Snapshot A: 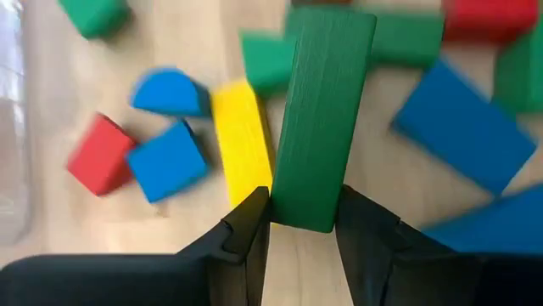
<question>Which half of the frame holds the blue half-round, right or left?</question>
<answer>Left</answer>
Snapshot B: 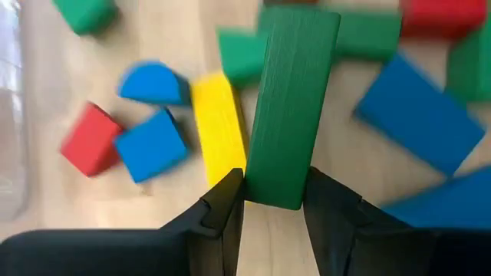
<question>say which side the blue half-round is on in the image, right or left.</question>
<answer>Left</answer>
